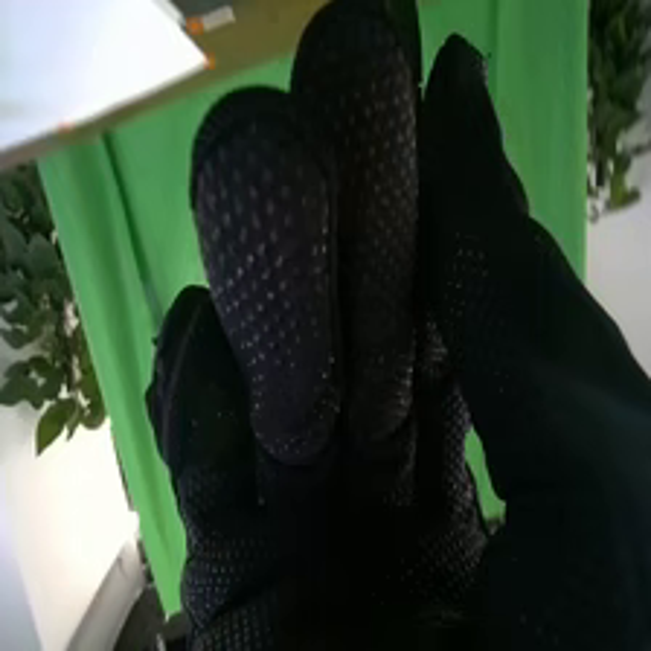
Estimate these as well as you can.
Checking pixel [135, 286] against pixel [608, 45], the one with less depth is pixel [135, 286].
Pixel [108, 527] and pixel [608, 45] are 4.67 meters apart.
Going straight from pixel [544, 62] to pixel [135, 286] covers 1.65 meters.
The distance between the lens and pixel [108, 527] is 3.14 meters.
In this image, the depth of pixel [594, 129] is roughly 2.31 meters.
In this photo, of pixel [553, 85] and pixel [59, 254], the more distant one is pixel [59, 254].
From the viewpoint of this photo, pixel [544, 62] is 1.24 meters away.
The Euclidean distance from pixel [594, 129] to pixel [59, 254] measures 3.86 meters.
